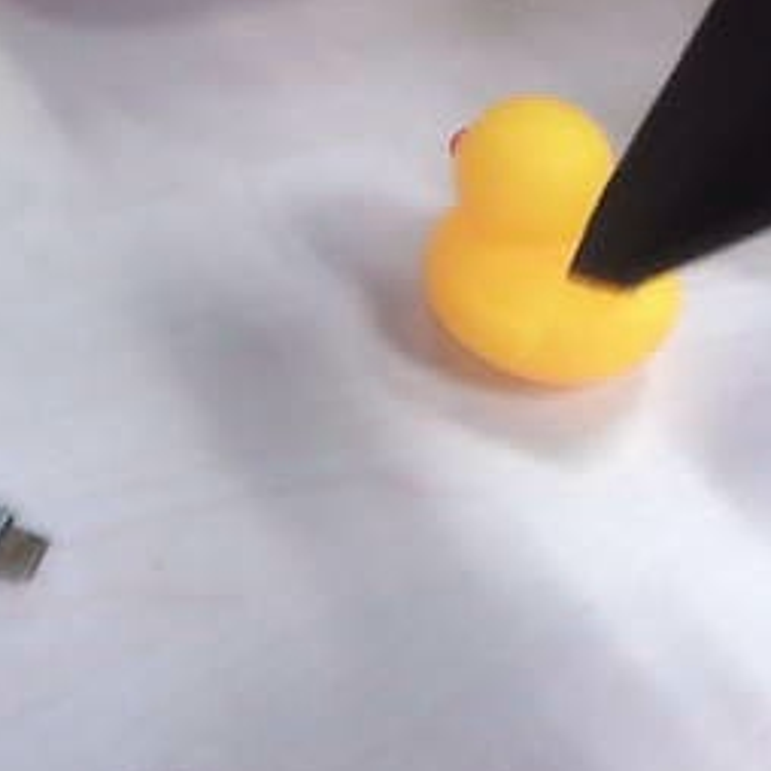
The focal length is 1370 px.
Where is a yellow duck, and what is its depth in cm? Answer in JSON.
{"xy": [532, 159], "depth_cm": 23.8}
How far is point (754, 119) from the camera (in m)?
0.170
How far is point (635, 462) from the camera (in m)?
0.243
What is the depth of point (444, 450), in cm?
24.2
